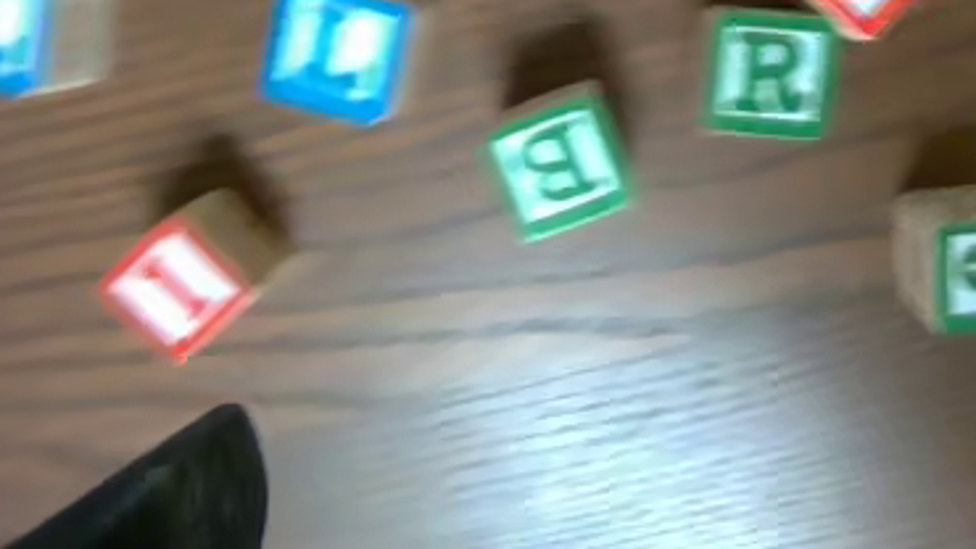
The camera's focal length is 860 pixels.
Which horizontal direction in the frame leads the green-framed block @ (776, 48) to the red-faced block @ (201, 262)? Left
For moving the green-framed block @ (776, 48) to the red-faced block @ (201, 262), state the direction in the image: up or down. Down
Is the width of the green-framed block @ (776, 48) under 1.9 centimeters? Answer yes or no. No
